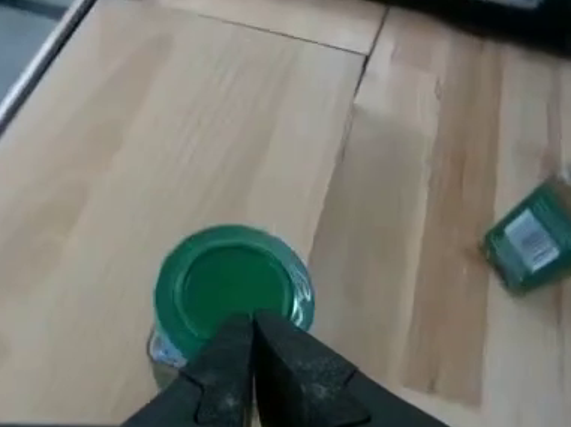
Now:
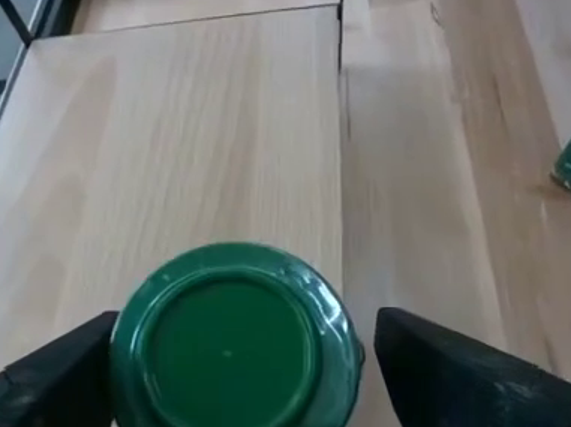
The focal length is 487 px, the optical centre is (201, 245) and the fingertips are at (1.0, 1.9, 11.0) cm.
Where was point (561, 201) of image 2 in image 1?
[478, 265]
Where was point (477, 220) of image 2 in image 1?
[414, 261]
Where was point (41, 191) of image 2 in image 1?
[82, 128]
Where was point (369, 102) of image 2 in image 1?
[364, 140]
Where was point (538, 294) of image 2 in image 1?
[440, 327]
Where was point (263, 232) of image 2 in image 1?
[256, 217]
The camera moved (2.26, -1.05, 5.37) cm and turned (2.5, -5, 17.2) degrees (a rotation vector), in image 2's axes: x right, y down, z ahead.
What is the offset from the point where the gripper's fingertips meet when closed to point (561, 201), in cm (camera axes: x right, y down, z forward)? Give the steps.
Match in image 1: (478, 265)
Lens distortion: small
Without the rotation = (478, 265) rotated by (-2.5, 5, -17.2) degrees = (533, 194)
Parallax in x = 533 - 561 = -28 px
Pixels from centre = 533 - 201 = 332 px
Depth = (focal length * move right - pixels from centre * move ahead) / parallax = (487 * 2.26 - 332 * 5.37) / (-28) = (1100.62 - 1782.84) / (-28) = -682.22 / (-28) = 24.4 cm
Right of the camera ≈ 18.3 cm
Down from the camera ≈ -2.2 cm
Offset = (right, down, depth) - fingertips = (18.3, -2.2, 24.4) - (1.0, 1.9, 11.0) = (17.3, -4.1, 13.4) cm
Between the fingers? no
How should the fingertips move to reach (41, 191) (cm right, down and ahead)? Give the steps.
Match in image 1: (82, 128)
Lens distortion: small
Without the rotation = (82, 128) rotated by (-2.5, 5, -17.2) degrees = (101, 185)
Parallax in x = 101 - 41 = 60 px
Pixels from centre = 101 - 201 = -100 px
Depth = (focal length * move right - pixels from centre * move ahead) / parallax = (487 * 2.26 - (-100) * 5.37) / 60 = (1100.62 - (-537)) / 60 = 1637.62 / 60 = 27.3 cm
Right of the camera = (x - centre x) * depth / focal length = (41 - 201) * 27.3 / 487 = -9.0 cm
Down from the camera = (y - centre y) * depth / focal length = (191 - 245) * 27.3 / 487 = -3.0 cm
Offset = (right, down, depth) - fingertips = (-9.0, -3.0, 27.3) - (1.0, 1.9, 11.0) = (-10.0, -4.9, 16.3) cm
Between the fingers? no
